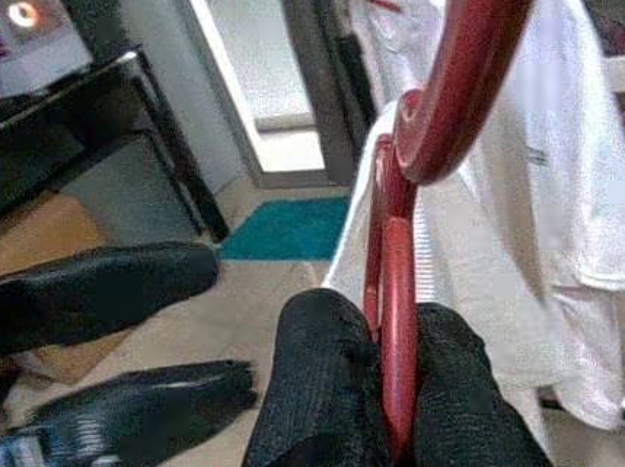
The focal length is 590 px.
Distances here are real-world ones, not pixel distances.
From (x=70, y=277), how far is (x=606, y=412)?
0.689 m

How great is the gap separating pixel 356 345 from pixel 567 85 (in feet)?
1.663

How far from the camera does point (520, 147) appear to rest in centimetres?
57.4

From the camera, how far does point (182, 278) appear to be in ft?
0.647

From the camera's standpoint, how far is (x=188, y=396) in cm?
14.3

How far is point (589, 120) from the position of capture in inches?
19.98

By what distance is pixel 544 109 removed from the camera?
534 millimetres

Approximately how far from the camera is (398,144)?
6.9cm

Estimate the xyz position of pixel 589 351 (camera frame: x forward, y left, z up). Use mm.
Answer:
(634, -303, -129)

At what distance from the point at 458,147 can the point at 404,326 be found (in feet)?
0.075

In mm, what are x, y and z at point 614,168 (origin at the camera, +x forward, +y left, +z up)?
(513, -262, 57)

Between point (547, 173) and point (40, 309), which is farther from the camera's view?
point (547, 173)

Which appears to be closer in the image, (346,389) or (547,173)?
(346,389)

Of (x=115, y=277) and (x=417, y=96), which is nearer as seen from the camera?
(x=417, y=96)

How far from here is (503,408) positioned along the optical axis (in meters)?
0.068

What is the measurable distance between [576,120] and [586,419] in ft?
1.279

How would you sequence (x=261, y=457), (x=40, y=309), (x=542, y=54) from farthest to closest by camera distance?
(x=542, y=54), (x=40, y=309), (x=261, y=457)

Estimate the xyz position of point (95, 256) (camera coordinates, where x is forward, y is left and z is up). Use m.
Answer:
(0.184, 0.067, -0.007)

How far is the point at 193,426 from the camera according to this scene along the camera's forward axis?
0.143 metres

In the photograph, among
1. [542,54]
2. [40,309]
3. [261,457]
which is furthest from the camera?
[542,54]

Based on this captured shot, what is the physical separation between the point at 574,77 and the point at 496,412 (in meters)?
0.506

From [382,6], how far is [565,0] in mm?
194

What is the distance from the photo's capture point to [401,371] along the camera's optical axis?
2.70 inches
